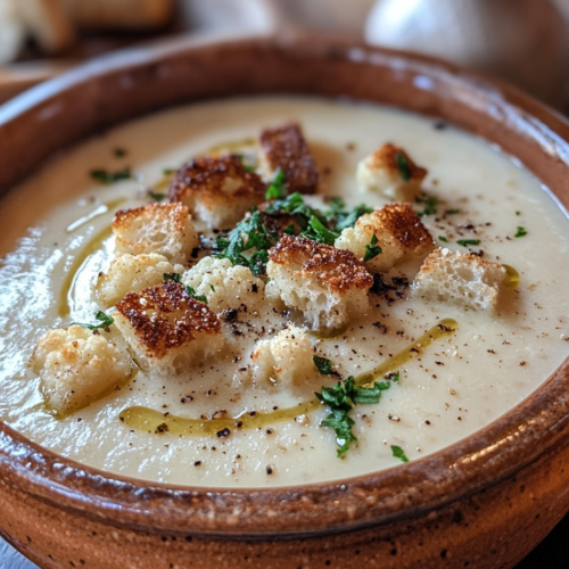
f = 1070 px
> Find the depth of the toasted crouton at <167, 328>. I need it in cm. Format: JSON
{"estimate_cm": 25.0}
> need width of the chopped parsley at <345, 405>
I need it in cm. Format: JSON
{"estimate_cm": 1.6}
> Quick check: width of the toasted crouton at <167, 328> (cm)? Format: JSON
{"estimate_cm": 2.1}
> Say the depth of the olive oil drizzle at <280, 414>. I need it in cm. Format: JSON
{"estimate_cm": 24.3}
